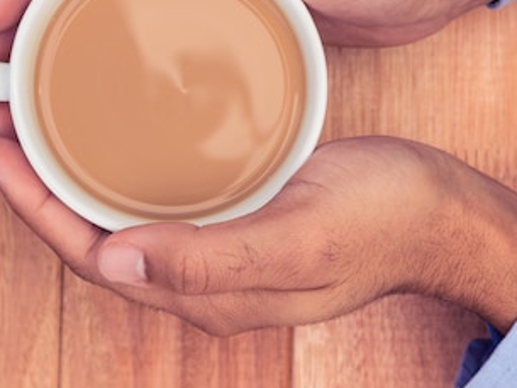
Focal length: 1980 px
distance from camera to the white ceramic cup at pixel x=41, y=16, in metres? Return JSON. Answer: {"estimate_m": 0.594}
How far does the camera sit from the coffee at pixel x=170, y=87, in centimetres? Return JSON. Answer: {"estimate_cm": 60.1}
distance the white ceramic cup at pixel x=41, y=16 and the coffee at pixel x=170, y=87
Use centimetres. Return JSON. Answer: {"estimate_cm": 4.4}
